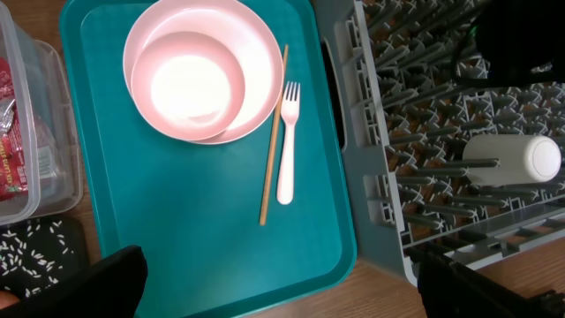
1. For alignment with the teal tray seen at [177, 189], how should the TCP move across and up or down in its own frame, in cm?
12.7 cm to the left / 11.3 cm down
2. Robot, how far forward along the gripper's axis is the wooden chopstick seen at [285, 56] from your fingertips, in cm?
33.8 cm
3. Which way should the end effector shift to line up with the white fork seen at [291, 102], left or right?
right
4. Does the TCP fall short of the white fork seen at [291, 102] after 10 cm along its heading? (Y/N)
Y
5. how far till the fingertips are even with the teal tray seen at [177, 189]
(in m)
0.224 m
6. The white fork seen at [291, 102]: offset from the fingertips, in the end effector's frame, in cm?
1.1 cm to the right / 2.8 cm down / 30.4 cm forward
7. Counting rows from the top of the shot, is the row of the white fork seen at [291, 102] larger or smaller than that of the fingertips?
smaller
